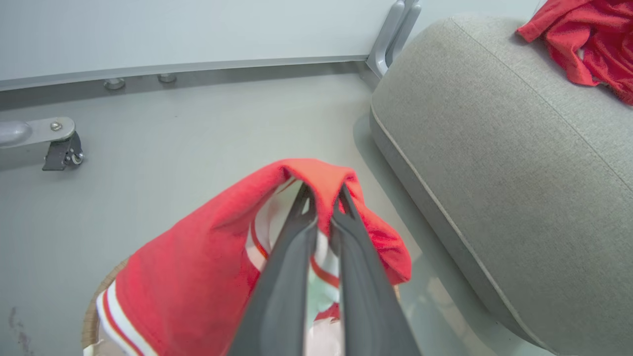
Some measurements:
Q1. Depth-wise, which is further back, point 395,190 or point 531,125?
A1. point 395,190

Q2. Depth-wise, which is further back, point 127,84 or point 556,271?
A2. point 127,84

Q3. Report the depth value at point 143,131. [cm] Leave out the unit.
A3. 47.0

Q4. How far away from the viewer does point 442,251 sit in cm? Leave out the unit.
A4. 51.4

Q5. Would you say point 466,300 sits under 80 cm away from the camera? True or false?
A5. True

Q6. How far is point 395,190 from point 531,125 in cm? Leave out the unit.
A6. 30.2

